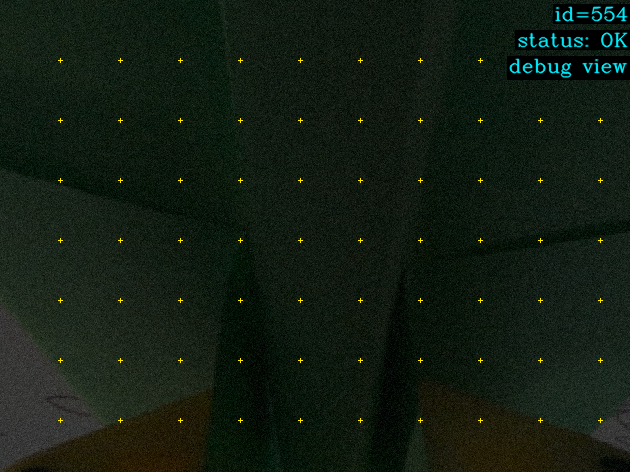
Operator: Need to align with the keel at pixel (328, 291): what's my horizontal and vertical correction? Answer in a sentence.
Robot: The alignment correction needed for the keel at pixel (328, 291) in the gripper frame is 1 millimeter to the right and 27 millimeters up.
